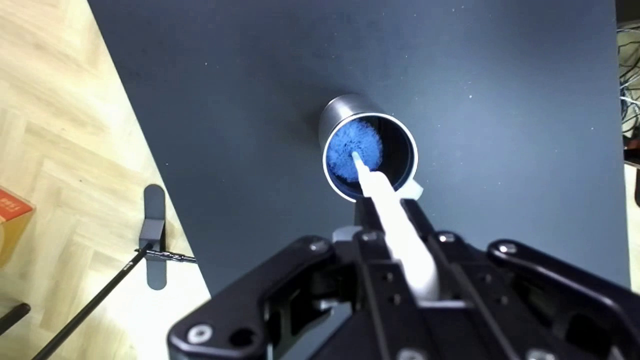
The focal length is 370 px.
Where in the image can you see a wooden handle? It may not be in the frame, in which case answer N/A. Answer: N/A
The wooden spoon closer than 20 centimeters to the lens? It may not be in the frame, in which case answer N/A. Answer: N/A
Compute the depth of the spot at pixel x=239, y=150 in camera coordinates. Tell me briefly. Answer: I'd say 55.9 centimeters.
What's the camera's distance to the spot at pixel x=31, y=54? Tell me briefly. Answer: The depth is 120.0 centimeters.
